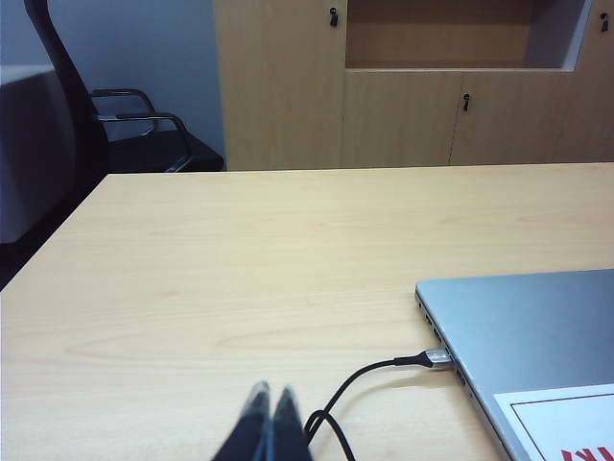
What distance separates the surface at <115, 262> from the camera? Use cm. Its depth is about 45.4 cm.
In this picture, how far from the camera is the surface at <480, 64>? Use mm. It's 2095 mm away.
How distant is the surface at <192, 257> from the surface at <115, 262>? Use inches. I get 3.0 in.
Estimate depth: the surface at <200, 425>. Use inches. That's 10.9 in.
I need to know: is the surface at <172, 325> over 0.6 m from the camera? No
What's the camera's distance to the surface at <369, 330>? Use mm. The depth is 360 mm.
